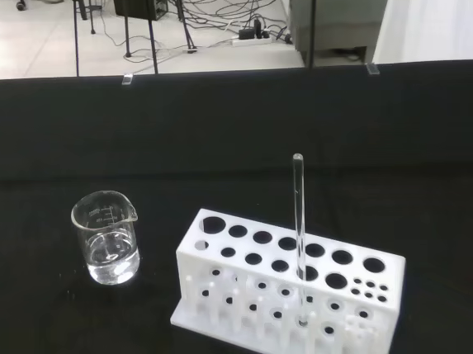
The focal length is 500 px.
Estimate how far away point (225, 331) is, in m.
0.552
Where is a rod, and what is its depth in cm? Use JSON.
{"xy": [300, 222], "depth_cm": 45.1}
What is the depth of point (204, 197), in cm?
74.0
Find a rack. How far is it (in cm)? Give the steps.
Pixel: (291, 289)
Edges: (179, 274), (400, 302)
Span in pixels = sqrt((400 - 179)**2 + (302 - 274)**2) = 223 px
Real span ~ 22.7 cm
Depth = focal length * real span / span in pixels = 500 * 22.7 / 223 = 50.9 cm
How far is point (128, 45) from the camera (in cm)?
282.9
